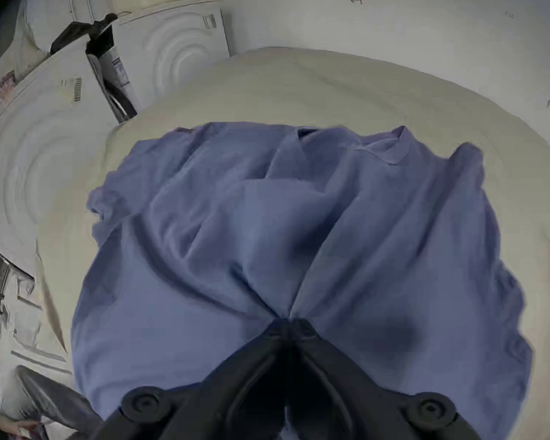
how far the surface at (187, 91) from the surface at (369, 92)
No need to be exact.
Around 18 inches.

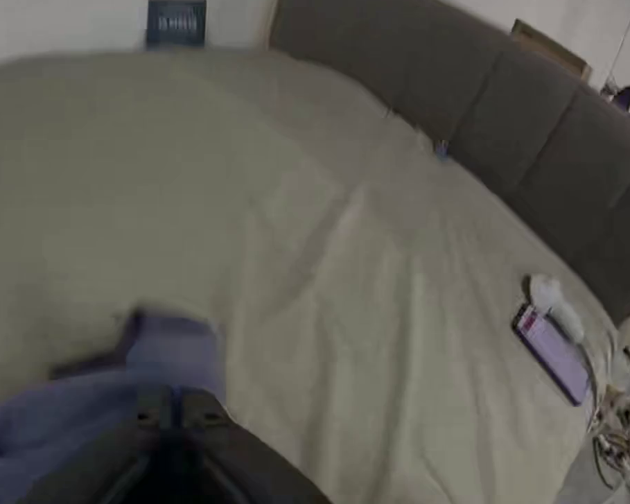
how far the surface at (112, 123) from the surface at (346, 107)
No need to be exact.
Around 18 inches.

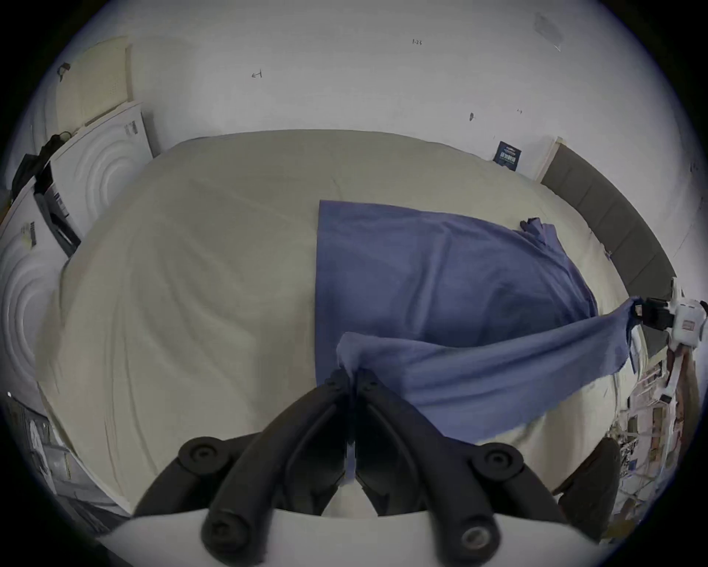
how far the surface at (508, 280) from the surface at (389, 269)
No need to be exact.
Around 8 inches.

